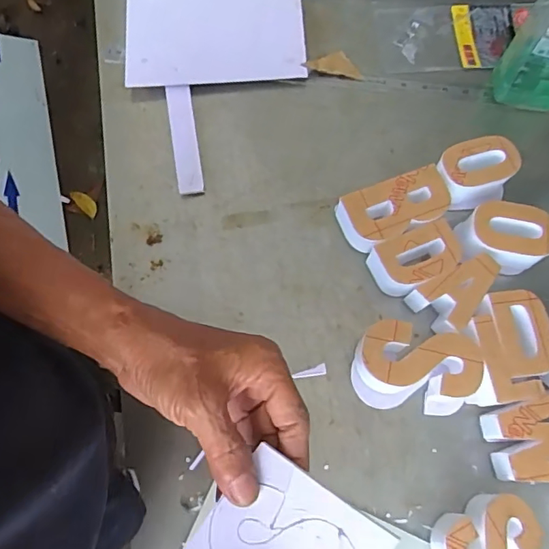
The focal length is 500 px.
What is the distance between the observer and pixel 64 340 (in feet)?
1.031

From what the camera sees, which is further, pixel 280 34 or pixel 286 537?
pixel 280 34

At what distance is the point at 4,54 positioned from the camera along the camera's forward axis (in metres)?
1.486

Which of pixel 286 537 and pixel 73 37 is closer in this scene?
pixel 286 537

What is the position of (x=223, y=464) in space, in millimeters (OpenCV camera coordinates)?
(-29, 107, 282)

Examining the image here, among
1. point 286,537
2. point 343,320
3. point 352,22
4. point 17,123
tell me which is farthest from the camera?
point 17,123

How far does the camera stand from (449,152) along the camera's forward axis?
1.804 ft

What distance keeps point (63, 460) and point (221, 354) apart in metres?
0.119

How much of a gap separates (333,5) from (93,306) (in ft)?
1.834

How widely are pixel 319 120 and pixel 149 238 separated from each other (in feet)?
0.814

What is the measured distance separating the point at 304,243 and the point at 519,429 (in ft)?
0.901

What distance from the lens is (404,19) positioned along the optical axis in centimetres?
64.8

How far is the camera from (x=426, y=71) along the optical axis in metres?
0.630

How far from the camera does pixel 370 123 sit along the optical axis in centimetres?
61.0

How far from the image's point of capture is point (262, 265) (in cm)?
54.5

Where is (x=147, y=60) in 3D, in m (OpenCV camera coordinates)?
(-0.154, -0.259, 0.609)

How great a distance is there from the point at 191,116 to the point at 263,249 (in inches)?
7.37

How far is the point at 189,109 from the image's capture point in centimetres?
59.9

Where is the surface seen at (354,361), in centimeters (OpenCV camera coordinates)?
(8.1, 8.8, 50.9)

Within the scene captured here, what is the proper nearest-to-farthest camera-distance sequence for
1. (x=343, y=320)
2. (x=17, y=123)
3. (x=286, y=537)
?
(x=286, y=537) < (x=343, y=320) < (x=17, y=123)

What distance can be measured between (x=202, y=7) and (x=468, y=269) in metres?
0.477

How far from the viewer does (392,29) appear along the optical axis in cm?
64.3
